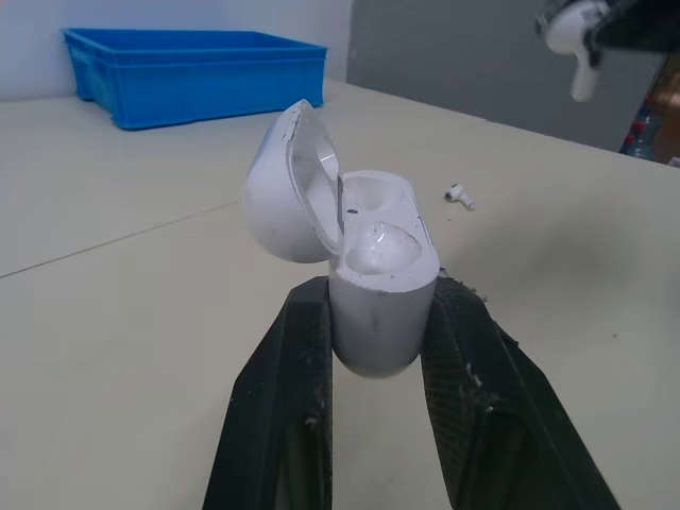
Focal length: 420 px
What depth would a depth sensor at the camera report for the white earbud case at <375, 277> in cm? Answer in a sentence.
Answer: Its depth is about 7 cm.
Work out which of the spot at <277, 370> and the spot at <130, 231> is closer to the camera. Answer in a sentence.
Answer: The spot at <277, 370> is the nearer one.
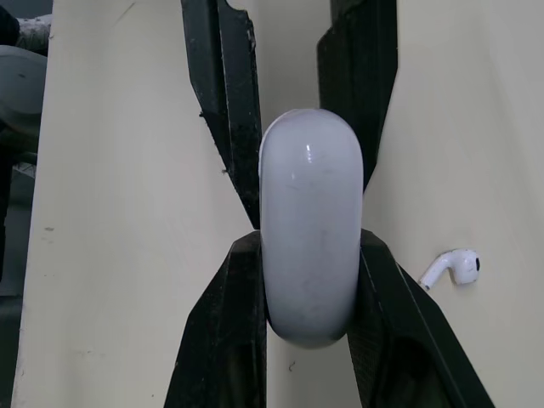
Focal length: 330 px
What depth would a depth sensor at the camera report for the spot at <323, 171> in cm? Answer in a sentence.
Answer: Its depth is about 6 cm.
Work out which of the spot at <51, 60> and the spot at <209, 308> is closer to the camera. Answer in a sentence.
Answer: The spot at <209, 308> is the nearer one.
